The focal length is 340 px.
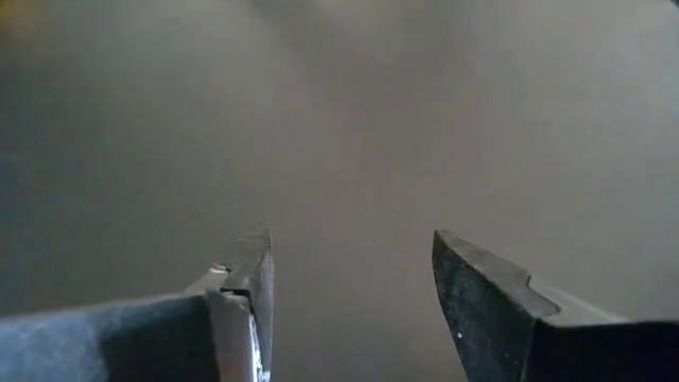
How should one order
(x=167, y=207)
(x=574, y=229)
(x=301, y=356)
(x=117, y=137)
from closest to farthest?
(x=301, y=356) → (x=574, y=229) → (x=167, y=207) → (x=117, y=137)

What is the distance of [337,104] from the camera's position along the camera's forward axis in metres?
0.306

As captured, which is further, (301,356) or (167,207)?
(167,207)

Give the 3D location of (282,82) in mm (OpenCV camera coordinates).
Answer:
(-52, -102, 322)

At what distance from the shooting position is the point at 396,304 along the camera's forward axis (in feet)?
0.756

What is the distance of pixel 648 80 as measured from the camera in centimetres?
29.4

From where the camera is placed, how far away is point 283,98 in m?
0.314

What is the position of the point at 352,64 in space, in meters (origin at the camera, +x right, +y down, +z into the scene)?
(0.014, -0.120, 0.326)

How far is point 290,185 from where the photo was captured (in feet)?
0.901

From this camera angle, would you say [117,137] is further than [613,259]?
Yes

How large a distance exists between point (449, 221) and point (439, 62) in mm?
157

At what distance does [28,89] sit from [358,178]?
1.137ft

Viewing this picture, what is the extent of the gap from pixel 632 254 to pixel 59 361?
1.000 ft

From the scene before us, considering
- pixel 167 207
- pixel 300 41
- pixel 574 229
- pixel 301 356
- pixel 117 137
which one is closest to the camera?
pixel 301 356

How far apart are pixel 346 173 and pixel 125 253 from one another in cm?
17.9

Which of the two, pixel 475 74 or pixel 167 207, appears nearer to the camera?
pixel 167 207

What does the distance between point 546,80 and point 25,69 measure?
1.685 feet

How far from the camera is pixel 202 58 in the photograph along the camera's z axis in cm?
34.4

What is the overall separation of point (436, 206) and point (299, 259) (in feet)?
0.356

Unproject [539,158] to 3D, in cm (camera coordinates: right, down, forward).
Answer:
(15.8, -2.6, 26.9)

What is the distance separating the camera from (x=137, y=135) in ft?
1.008

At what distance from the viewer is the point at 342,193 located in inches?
10.57

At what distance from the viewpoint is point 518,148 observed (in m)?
0.275
